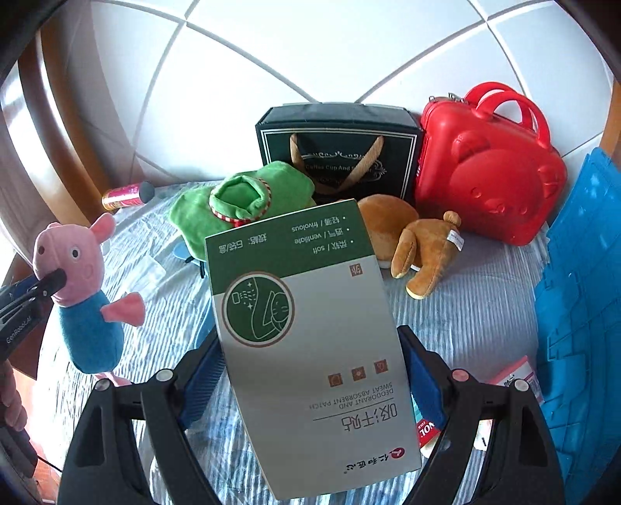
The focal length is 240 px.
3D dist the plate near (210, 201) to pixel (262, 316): no plate visible
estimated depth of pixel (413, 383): 7.9cm
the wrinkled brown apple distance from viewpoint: not in view
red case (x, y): (492, 170)
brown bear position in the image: (410, 241)
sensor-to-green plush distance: 30.5cm
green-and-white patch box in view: yes
